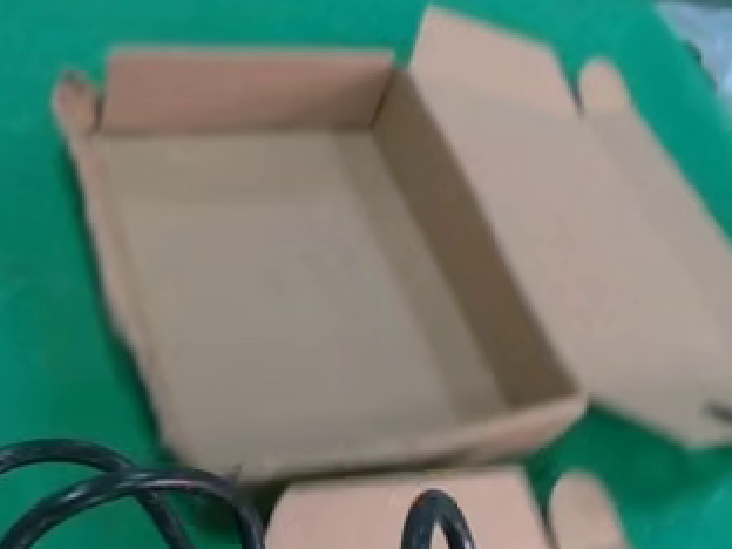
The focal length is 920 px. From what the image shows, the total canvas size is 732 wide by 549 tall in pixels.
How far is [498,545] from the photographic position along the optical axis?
16.00 inches

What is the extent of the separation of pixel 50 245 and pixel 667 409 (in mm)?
322

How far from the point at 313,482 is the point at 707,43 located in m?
2.240

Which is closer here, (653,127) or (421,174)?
(421,174)

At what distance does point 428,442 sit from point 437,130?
8.19 inches

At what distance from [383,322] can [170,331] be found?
0.117m

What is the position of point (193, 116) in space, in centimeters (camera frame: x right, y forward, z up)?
(-9.8, 52.8, 9.0)

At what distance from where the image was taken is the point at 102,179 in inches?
19.24

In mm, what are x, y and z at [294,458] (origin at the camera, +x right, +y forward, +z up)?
(-29, 370, -75)

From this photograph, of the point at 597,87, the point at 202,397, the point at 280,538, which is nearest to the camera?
the point at 280,538

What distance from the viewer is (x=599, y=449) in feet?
1.625

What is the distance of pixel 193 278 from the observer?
1.561 ft

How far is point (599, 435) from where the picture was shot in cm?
50.1

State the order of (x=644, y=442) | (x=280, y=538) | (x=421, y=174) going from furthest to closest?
(x=421, y=174)
(x=644, y=442)
(x=280, y=538)

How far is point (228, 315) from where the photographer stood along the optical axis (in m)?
0.469

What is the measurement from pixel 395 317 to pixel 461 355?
0.136 feet

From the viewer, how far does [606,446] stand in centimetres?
49.8

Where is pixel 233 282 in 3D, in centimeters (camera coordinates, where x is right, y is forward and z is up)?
(-7.0, 48.3, -0.5)

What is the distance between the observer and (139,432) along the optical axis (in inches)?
16.25

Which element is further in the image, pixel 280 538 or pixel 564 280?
pixel 564 280

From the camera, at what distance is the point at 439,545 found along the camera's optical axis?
1.252ft

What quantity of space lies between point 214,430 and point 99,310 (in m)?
0.084

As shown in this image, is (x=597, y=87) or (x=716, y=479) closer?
(x=716, y=479)
